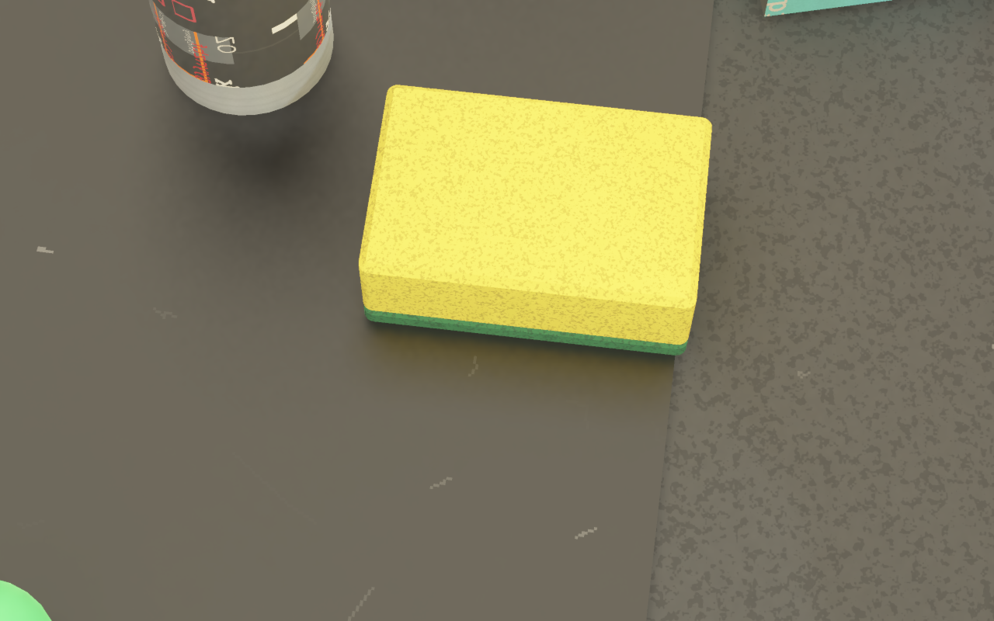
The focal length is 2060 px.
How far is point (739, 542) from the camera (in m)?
0.530
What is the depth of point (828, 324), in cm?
55.7
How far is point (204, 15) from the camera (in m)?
0.536
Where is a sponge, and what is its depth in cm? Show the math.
Position in the image: (536, 220)
Opposite edges: (369, 200), (701, 237)
Span in the image = √((701 − 369)² + (237 − 200)²) = 334 px
Physical span ≈ 8.6 cm
Distance from the camera = focal length × physical span / span in the image = 2060 × 8.6 / 334 = 53.0 cm
